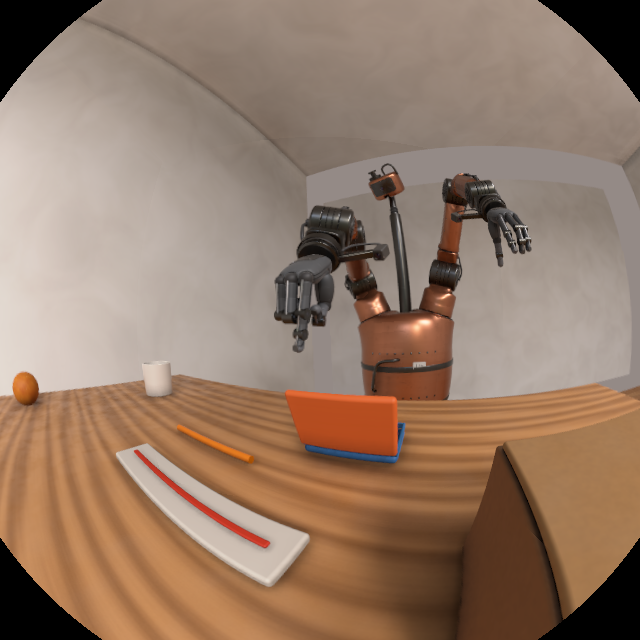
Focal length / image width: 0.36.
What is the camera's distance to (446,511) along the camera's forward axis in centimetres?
13.9

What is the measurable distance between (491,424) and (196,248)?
55.00 inches

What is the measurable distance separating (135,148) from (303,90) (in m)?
1.282

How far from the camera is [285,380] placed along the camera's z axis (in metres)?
1.845

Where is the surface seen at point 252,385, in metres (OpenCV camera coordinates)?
(-0.455, 0.442, 1.486)

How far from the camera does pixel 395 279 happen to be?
2.645m

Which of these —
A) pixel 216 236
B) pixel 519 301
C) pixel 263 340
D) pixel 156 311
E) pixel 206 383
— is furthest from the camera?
pixel 519 301

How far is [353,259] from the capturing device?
327 millimetres

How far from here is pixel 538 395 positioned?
0.331 m

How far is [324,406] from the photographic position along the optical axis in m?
0.243

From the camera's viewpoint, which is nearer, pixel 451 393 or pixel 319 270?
pixel 319 270

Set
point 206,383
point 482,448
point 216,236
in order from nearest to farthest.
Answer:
point 482,448
point 206,383
point 216,236

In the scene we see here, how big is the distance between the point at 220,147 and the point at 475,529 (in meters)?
1.918

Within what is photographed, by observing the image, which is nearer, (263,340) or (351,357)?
(263,340)

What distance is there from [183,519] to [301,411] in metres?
0.179

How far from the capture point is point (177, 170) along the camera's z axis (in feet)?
3.087

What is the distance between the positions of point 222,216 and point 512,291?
2.935 metres

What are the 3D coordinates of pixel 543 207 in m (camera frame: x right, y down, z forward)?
(2.848, -1.434, 1.732)

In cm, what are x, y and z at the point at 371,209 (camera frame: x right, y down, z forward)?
(67.4, -144.5, 276.6)

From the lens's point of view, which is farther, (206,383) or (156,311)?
(156,311)

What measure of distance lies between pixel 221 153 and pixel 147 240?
87.4 centimetres

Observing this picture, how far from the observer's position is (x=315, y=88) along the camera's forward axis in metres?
1.138

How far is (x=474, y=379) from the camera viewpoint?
7.252 feet
